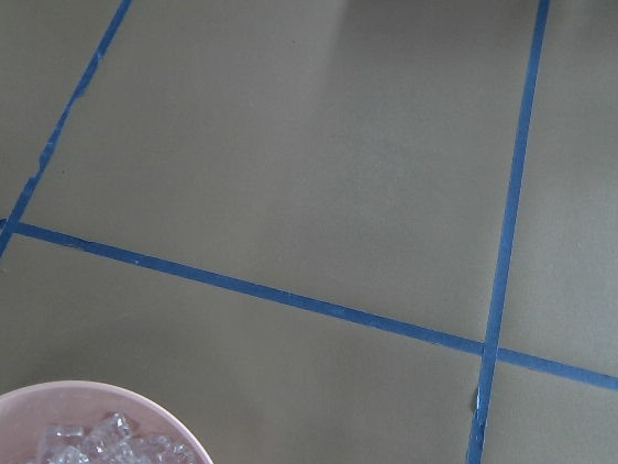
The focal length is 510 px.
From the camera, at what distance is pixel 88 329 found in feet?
1.307

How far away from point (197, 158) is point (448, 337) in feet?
0.846

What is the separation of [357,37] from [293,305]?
268 millimetres

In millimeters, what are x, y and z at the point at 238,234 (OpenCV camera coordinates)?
(-59, 2, 423)

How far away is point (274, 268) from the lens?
1.355ft

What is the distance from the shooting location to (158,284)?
1.345ft

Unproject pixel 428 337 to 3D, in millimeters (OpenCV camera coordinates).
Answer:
(93, 82, 393)

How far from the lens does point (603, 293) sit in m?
0.403

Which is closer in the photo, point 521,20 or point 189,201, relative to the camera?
point 189,201

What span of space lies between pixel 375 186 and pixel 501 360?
172 millimetres

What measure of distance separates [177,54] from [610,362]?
18.04 inches

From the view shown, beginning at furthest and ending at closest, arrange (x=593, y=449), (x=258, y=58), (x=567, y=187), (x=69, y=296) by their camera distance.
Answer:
(x=258, y=58) > (x=567, y=187) > (x=69, y=296) > (x=593, y=449)

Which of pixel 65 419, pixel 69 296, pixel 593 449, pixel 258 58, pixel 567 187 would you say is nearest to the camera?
pixel 65 419

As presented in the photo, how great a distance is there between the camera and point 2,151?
452 mm

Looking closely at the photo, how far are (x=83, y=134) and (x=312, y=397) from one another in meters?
0.303

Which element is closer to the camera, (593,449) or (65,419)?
(65,419)

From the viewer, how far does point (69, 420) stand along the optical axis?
13.10 inches

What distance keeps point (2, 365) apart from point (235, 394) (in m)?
0.179

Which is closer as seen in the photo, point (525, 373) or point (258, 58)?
point (525, 373)

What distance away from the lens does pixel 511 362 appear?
38.6 centimetres

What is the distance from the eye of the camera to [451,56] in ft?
1.583

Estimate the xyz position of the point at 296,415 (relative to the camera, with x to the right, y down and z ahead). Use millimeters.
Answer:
(-9, 135, 375)

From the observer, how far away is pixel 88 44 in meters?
0.491
